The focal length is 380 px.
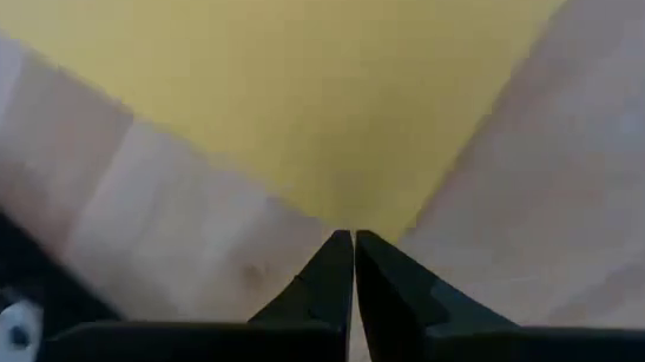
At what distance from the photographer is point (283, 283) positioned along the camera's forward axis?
13.1 centimetres

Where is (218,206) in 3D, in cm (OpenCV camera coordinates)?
(-3.5, 0.9, 12.5)

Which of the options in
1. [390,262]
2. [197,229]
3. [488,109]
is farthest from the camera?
[197,229]

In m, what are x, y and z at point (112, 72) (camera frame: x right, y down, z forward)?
(-0.067, -0.035, 0.118)

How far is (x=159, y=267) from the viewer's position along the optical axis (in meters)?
0.142

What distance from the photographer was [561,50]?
0.306 ft

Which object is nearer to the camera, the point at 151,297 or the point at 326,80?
the point at 326,80

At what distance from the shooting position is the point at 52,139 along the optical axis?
13.6cm

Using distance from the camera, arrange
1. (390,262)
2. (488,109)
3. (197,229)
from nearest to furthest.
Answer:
(390,262) < (488,109) < (197,229)

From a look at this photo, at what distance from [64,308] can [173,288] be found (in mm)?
40

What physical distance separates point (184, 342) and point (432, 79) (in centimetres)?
8.5

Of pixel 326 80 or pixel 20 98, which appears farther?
pixel 20 98

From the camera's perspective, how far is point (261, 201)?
121 millimetres

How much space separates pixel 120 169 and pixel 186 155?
0.091ft

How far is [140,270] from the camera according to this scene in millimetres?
144

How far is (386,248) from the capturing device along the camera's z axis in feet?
0.291

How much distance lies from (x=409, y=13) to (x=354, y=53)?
0.057ft

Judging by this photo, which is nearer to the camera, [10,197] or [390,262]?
[390,262]

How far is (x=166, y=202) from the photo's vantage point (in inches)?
5.12

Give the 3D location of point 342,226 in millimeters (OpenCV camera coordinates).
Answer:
(6, 14, 116)

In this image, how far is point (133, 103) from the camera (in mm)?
121

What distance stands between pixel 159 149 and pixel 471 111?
3.78 inches

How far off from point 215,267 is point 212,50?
0.248 feet
